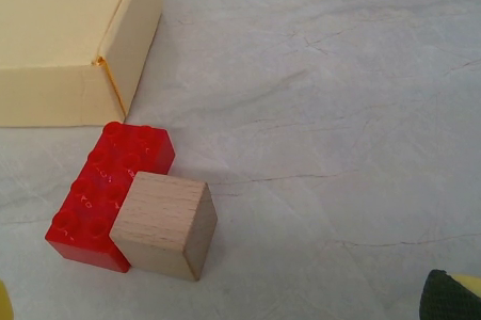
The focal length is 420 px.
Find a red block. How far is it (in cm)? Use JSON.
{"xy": [127, 150], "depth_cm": 18.8}
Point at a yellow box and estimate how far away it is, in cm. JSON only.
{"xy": [20, 46], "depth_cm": 21.6}
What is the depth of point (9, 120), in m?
0.236
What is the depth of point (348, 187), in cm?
18.4
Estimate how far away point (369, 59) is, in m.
0.231
